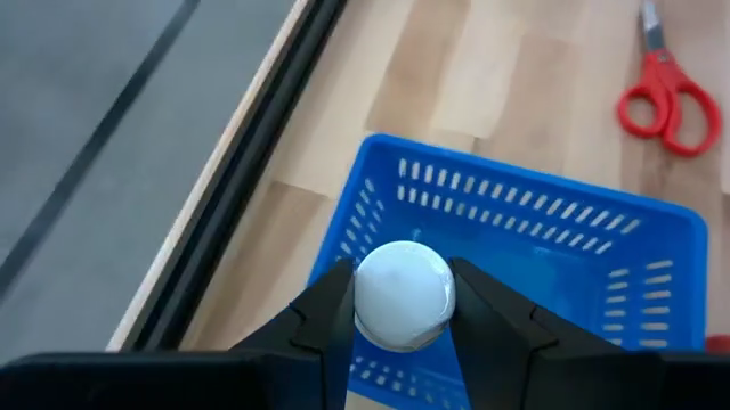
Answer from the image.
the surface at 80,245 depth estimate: 90.2 cm
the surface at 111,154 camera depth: 99.0 cm
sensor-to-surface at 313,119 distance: 25.4 cm
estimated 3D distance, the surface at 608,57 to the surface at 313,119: 20.7 cm
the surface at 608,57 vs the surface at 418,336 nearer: The surface at 418,336
